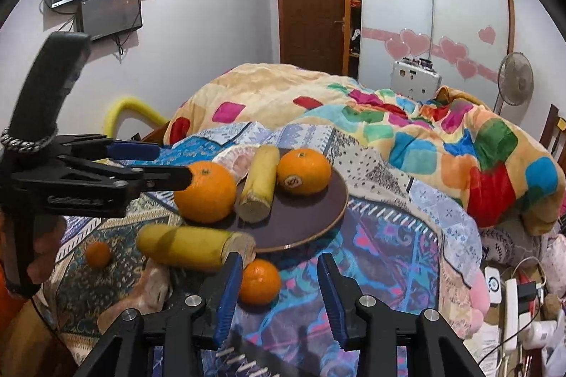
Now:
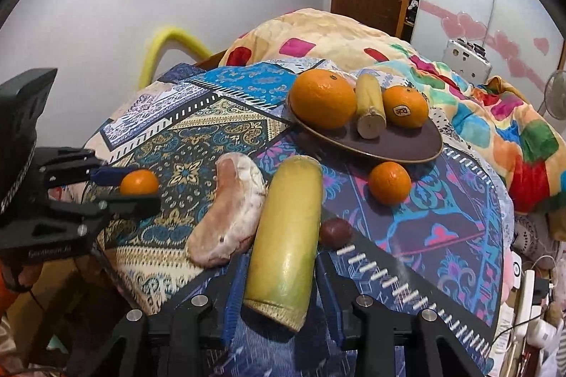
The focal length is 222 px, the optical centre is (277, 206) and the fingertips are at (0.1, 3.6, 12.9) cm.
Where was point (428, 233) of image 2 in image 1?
[314, 319]
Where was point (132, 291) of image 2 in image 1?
[76, 365]
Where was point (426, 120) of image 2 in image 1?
[331, 180]
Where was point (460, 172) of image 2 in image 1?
[376, 228]
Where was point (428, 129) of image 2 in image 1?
[334, 189]
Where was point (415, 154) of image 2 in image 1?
[309, 228]
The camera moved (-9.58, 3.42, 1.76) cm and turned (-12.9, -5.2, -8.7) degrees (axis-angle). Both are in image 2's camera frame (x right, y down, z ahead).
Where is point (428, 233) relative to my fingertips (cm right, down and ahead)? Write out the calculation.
Same point in image 1: (314, 319)
Lens distortion: too large to triangulate
Depth ≈ 15.5 cm
Right of the camera ≈ 12.8 cm
Down from the camera ≈ 2.3 cm
From the fingertips = (right, down, depth) − fingertips = (12.8, 2.3, 15.5) − (0.1, 3.6, 12.9) = (12.7, -1.3, 2.6) cm
Is that point where the fingertips would close? no
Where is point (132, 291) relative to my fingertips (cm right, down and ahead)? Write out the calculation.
Same point in image 1: (76, 365)
Lens distortion: too large to triangulate
Depth ≈ 12.6 cm
Right of the camera ≈ -10.5 cm
Down from the camera ≈ 6.2 cm
From the fingertips = (right, down, depth) − fingertips = (-10.5, 6.2, 12.6) − (0.1, 3.6, 12.9) = (-10.6, 2.6, -0.3) cm
Is that point where the fingertips would close? no
